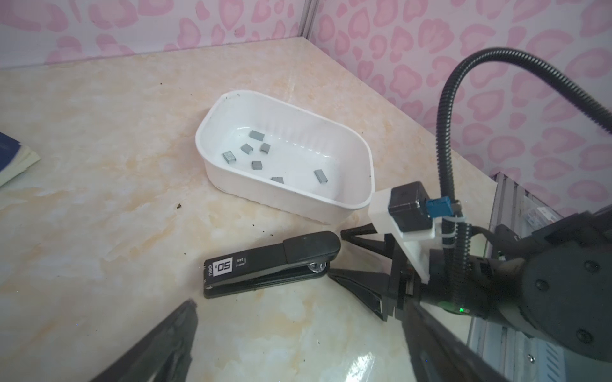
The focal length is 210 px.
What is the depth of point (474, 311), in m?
0.201
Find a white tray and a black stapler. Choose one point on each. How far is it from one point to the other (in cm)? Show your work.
White tray: at (313, 144), depth ≈ 39.9 cm
Black stapler: at (294, 260), depth ≈ 22.0 cm
Difference in the image plane ≈ 15.1 cm
Depth difference = 39.9 − 22.0 = 17.9 cm
Distance = √(difference in the image plane² + depth difference²) = √(15.1² + 17.9²) = 23.4 cm
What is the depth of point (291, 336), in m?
0.229
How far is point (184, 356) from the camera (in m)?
0.084
